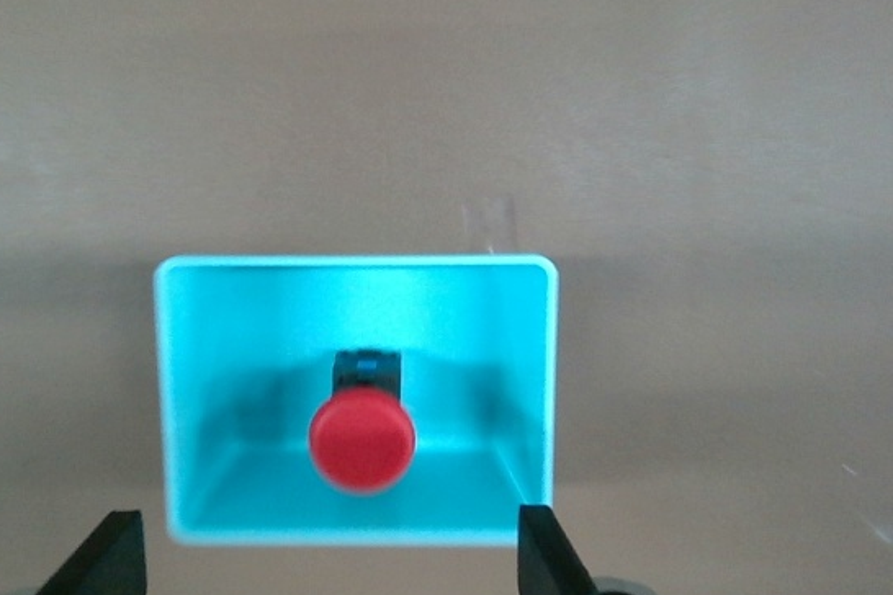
The red button at pixel x=360, y=435 stays where it is. Does the cyan box at pixel x=255, y=329 need to move up or down in the image to get there? Return JSON.
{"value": "down"}
Is the red button at pixel x=360, y=435 skinnier than 0.02m? Return JSON.
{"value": false}
hey, quick one: which side does the cyan box at pixel x=255, y=329 need to scoot toward to be centred horizontally in the picture? Return JSON.
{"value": "right"}
